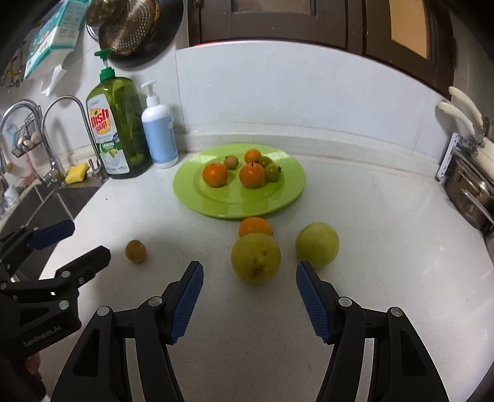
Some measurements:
Is the green plate at (230, 201) a place that the large yellow-green fruit at (256, 254) reaches by moving closer to the camera or farther from the camera?
(A) farther (B) closer
A

On the screen, to get to the large yellow-green fruit at (256, 254), which vertical direction does the smaller orange fruit at (253, 155) need to take?
(A) down (B) up
A

Would a robot that picked up the smaller orange fruit at (253, 155) and carried it to the large yellow-green fruit at (256, 254) need to move it farther from the camera or closer to the camera?
(A) closer (B) farther
A

is a 2.6 inches opening between the fingers too small for the large yellow-green fruit at (256, 254)?
(A) No (B) Yes
A

